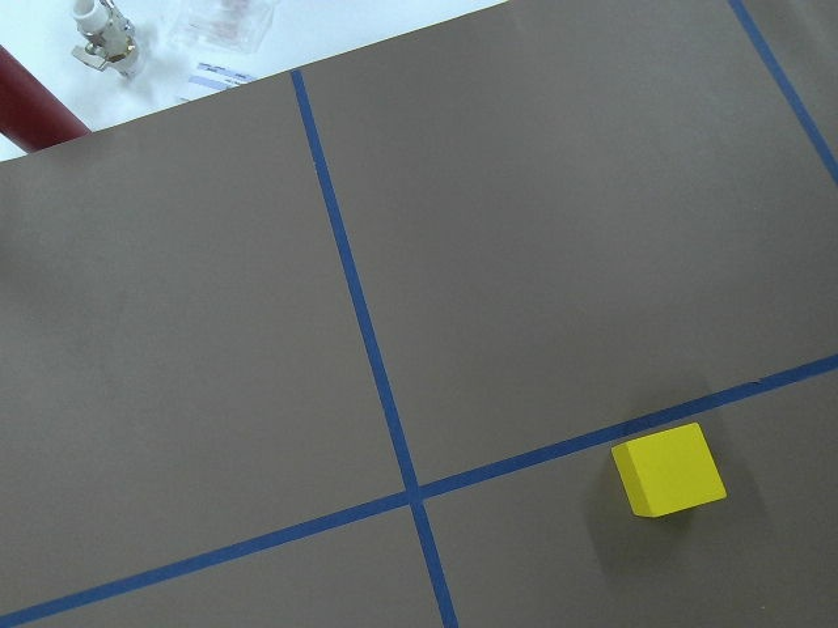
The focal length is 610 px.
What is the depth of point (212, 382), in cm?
49.3
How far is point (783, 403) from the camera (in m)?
0.446
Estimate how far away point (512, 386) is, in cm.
46.9
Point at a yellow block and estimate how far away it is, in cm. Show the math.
Location: (668, 470)
Edge pixels: (658, 433), (679, 509)
Size in pixels = √((679 − 658)² + (509 − 433)²) = 79 px
Real size ≈ 4.8 cm
Depth = focal length × real size ÷ size in pixels = 610 × 4.8 ÷ 79 = 37.1 cm
